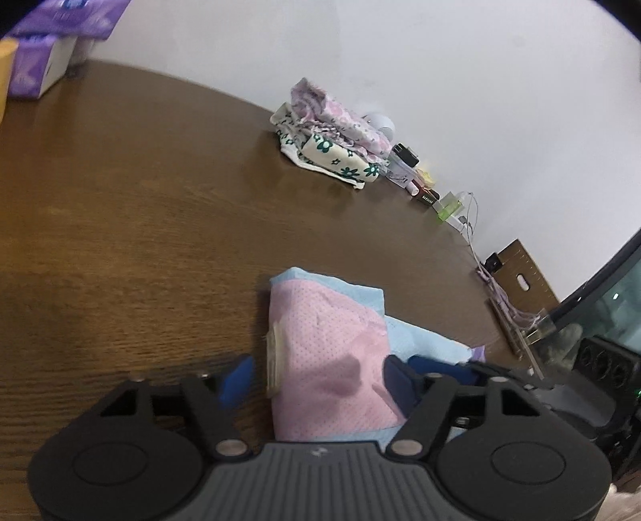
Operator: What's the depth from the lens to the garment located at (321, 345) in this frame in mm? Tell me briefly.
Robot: Approximately 169 mm.
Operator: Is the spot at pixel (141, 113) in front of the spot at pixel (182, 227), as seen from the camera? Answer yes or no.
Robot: no
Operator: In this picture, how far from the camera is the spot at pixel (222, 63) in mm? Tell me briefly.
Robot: Looks like 407 mm.
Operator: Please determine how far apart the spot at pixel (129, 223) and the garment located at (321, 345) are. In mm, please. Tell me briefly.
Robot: That's roughly 151 mm.
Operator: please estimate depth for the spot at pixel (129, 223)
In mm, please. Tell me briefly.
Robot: It's about 169 mm away.
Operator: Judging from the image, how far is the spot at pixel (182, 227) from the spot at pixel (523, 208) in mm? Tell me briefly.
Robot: I'd say 1751 mm.
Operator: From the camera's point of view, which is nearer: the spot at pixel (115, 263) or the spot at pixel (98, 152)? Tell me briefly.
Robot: Should be the spot at pixel (115, 263).
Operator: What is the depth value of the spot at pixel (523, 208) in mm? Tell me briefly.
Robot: Somewhere near 1359 mm.
